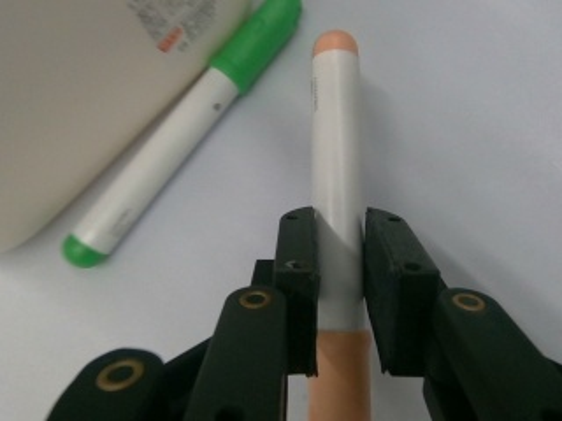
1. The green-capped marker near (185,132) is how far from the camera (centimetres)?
14.6 cm
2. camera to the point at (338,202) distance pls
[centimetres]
9.4 cm
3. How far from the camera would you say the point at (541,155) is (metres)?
0.136 m
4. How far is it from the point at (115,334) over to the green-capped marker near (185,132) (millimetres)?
79 mm
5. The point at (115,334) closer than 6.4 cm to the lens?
Nope
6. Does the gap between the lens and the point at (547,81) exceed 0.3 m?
Nope
